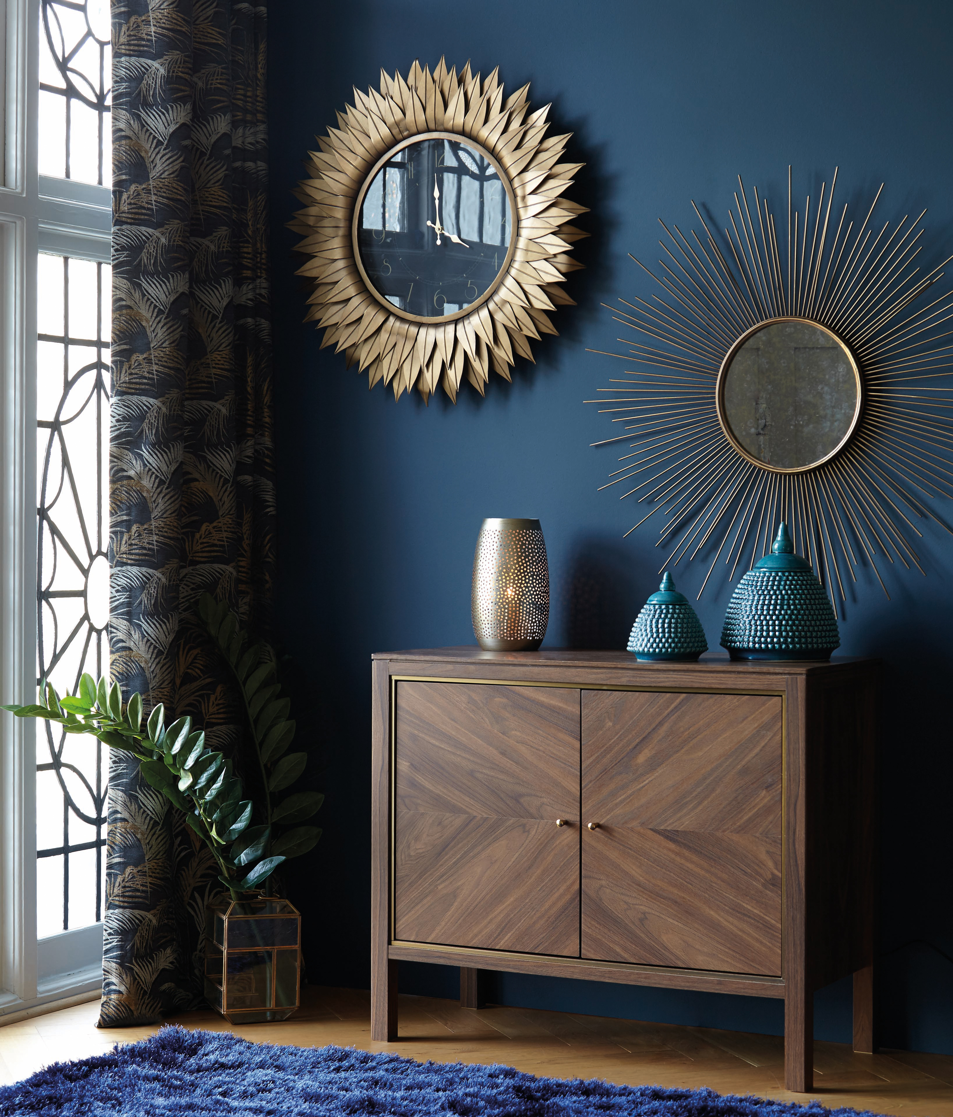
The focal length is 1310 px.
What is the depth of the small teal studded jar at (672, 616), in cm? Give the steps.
Endpoints: (667, 571), (666, 661)
Physical span ≈ 18.8 cm
Span in the image = sqrt((667 - 666)^2 + (661 - 571)^2) = 90 px
Distance from the camera = focal length * physical span / span in the image = 1310 * 18.8 / 90 = 273.6 cm
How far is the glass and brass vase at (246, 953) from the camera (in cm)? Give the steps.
Endpoints: (254, 899), (254, 1022)
Physical span ≈ 28.9 cm
Span in the image = 1022 - 899 = 123 px
Distance from the camera = focal length * physical span / span in the image = 1310 * 28.9 / 123 = 307.8 cm
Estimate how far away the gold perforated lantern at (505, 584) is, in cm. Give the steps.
Endpoints: (510, 518), (509, 650)
Physical span ≈ 30.6 cm
Span in the image = sqrt((510 - 509)^2 + (650 - 518)^2) = 132 px
Distance from the camera = focal length * physical span / span in the image = 1310 * 30.6 / 132 = 303.7 cm
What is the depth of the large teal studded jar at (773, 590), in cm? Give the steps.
Endpoints: (783, 522), (783, 660)
Physical span ≈ 28.8 cm
Span in the image = 660 - 522 = 138 px
Distance from the camera = focal length * physical span / span in the image = 1310 * 28.8 / 138 = 273.4 cm
